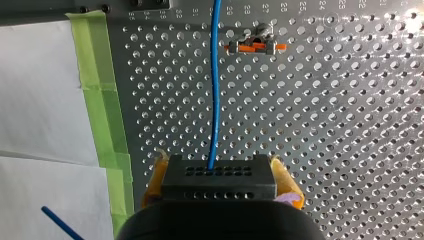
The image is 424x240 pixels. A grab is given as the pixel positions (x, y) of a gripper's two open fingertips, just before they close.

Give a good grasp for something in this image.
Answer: [[256, 64], [258, 21]]

